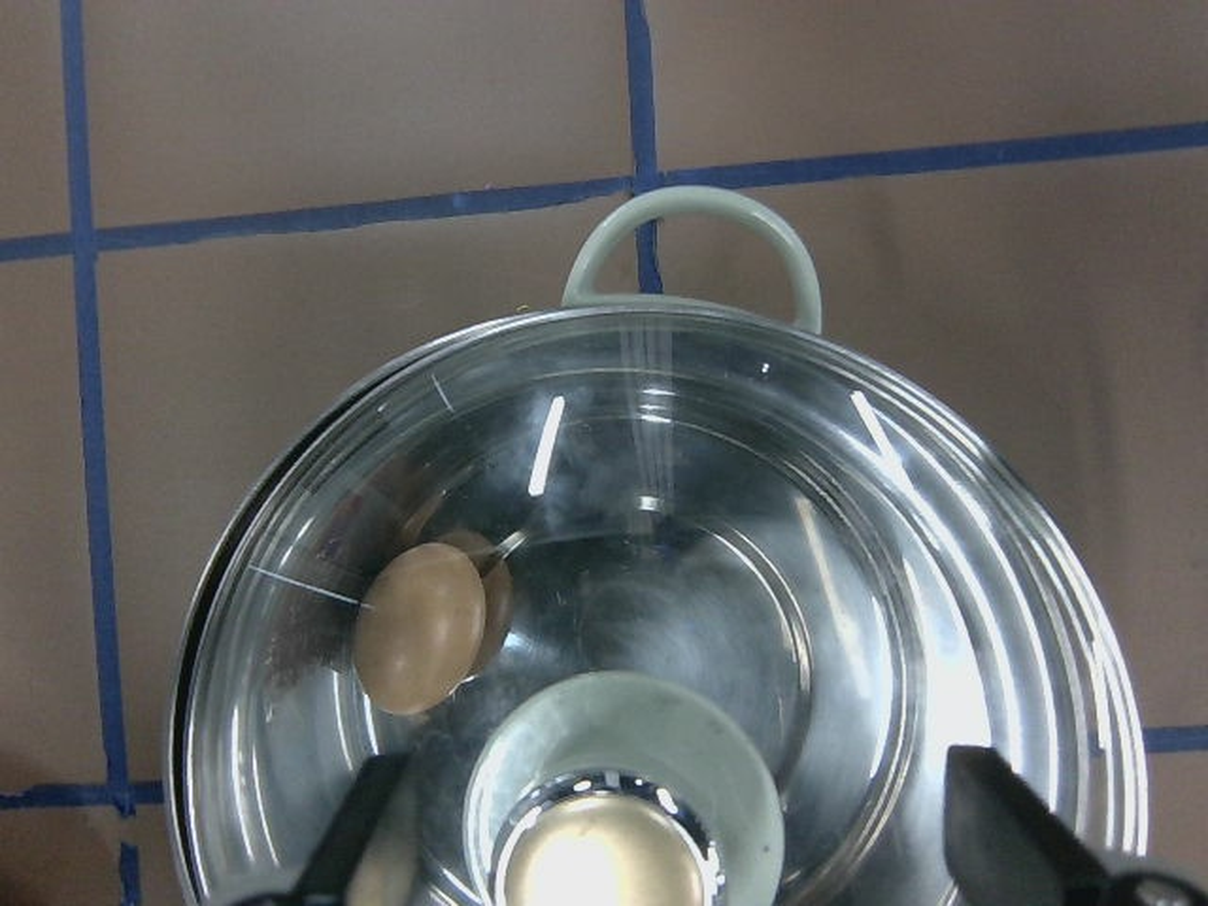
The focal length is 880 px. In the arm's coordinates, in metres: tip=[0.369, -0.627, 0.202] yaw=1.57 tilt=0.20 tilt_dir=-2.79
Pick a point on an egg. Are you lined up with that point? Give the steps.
Egg: pixel (421, 621)
Where the gripper would land: (673, 742)
Offset right in the image ≈ -0.083 m
Offset up in the image ≈ 0.014 m
Image right, in the arm's axes = (cos(yaw), sin(yaw)) = (cos(1.57), sin(1.57)) = (0.001, 1.000)
Image up, in the arm's axes = (-sin(yaw), cos(yaw)) = (-1.000, 0.001)
Move = offset right × image right + offset up × image up = -0.083 × (0.001, 1.000) + 0.014 × (-1.000, 0.001) = (-0.014, -0.083) m
Target = tip + move = (0.369, -0.627) + (-0.014, -0.083) = (0.355, -0.710) m
Distance to move = √((-0.014)² + (-0.083)²) = 0.084 m
Lined up (within 0.02 m)? 0.084 ≥ 0.02, so no
